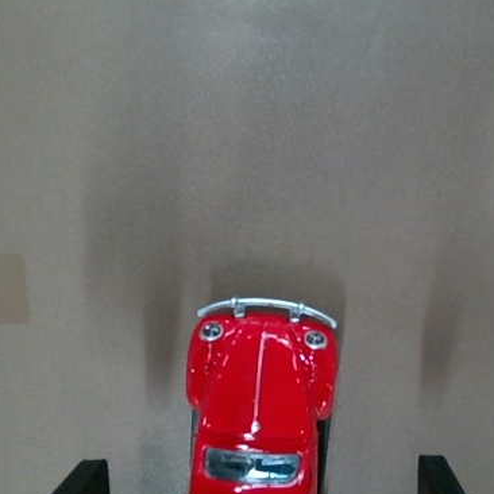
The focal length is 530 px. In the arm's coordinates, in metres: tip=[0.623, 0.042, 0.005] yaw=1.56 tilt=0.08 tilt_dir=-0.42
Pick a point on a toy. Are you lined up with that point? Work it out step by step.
Toy: at (257, 455)
Spot straight below the gripper: (266, 468)
Offset right in the image ≈ 0.000 m
Offset up in the image ≈ 0.016 m
Image right, in the arm's axes = (cos(yaw), sin(yaw)) = (cos(1.56), sin(1.56)) = (0.011, 1.000)
Image up, in the arm's axes = (-sin(yaw), cos(yaw)) = (-1.000, 0.011)
Move = offset right * image right + offset up * image up = 0.000 * (0.011, 1.000) + 0.016 * (-1.000, 0.011) = (-0.016, 0.000) m
New position = tip + move = (0.623, 0.042) + (-0.016, 0.000) = (0.607, 0.042) m
Distance to move = sqrt((-0.016)^2 + 0.000^2) = 0.016 m
Lined up (within 0.02 m)? 0.016 < 0.02, so yes
